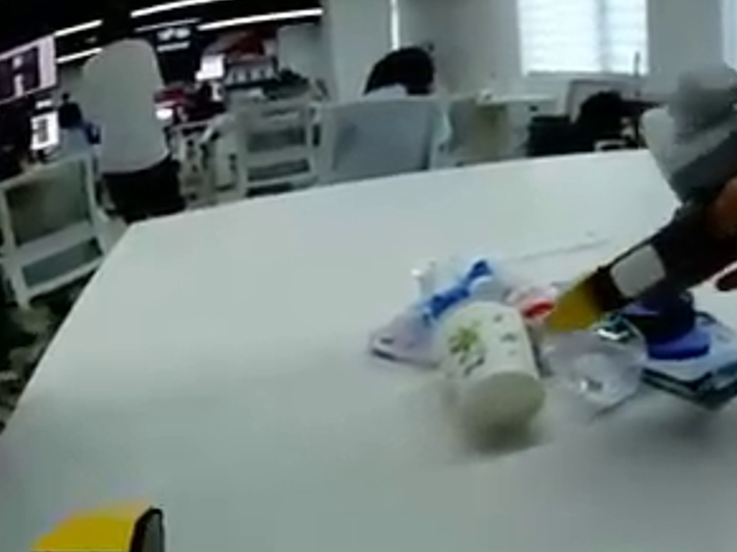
Q: I'm wondering whether the white cup at [487, 358] is less wide than 10 cm. Write 1 for yes and 0 for no.
A: 1
Q: Tell me the actual length of the white cup at [487, 358]. Give it in cm. Tell me briefly.
A: I'd say 9.4 cm.
